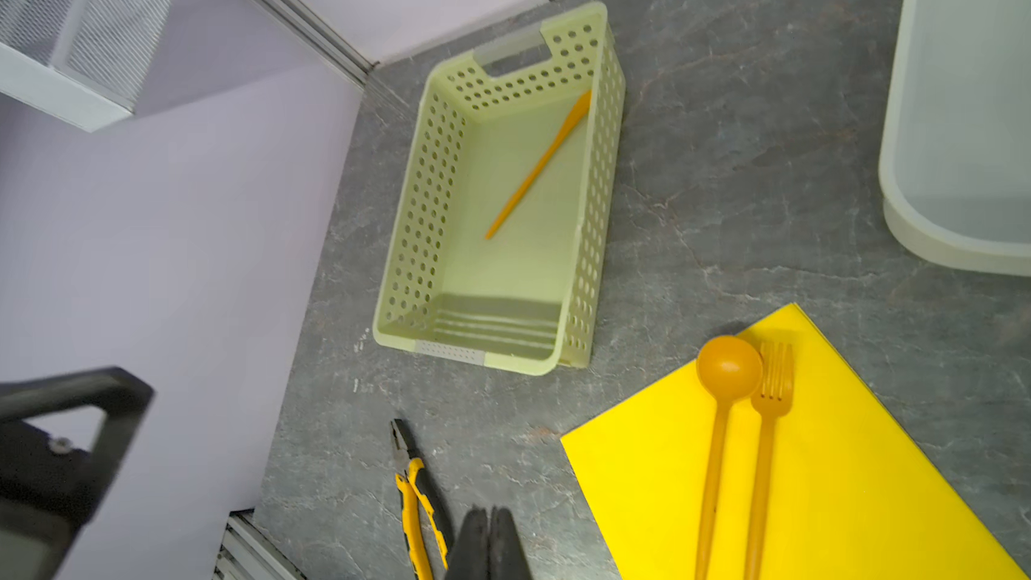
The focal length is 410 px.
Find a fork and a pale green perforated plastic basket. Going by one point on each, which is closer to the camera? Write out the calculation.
Fork: at (777, 390), depth: about 27.8 cm
Pale green perforated plastic basket: at (481, 301), depth: about 44.6 cm
Compare the depths: 27.8 < 44.6
Answer: fork
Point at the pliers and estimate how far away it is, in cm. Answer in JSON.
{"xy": [412, 478], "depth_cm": 42.7}
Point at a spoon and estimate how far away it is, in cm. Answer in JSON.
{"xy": [728, 356], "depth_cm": 28.6}
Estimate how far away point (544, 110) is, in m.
0.455
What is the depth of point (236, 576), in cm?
59.3
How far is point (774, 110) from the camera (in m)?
0.324
